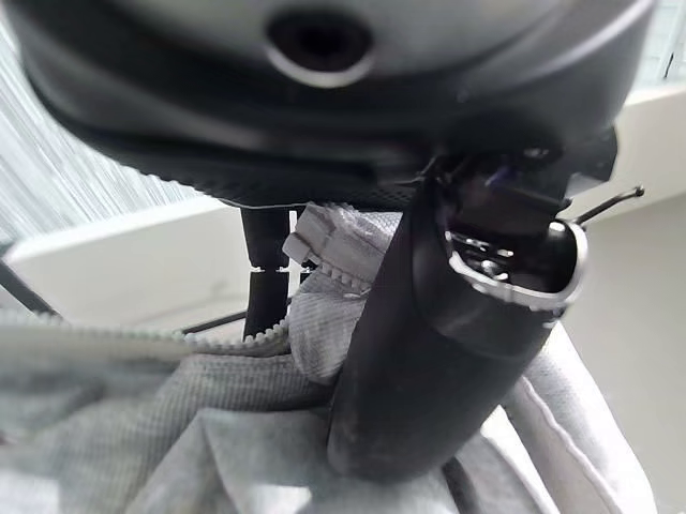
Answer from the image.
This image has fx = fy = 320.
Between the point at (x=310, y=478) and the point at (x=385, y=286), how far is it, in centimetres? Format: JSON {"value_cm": 6.4}
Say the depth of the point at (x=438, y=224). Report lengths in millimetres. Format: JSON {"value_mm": 62}
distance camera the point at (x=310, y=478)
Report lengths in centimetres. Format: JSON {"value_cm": 9.5}
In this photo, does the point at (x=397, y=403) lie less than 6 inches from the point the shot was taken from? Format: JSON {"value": true}
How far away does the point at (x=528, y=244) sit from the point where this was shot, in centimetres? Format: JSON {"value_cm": 6.6}
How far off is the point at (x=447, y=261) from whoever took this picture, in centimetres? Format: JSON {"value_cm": 6.1}
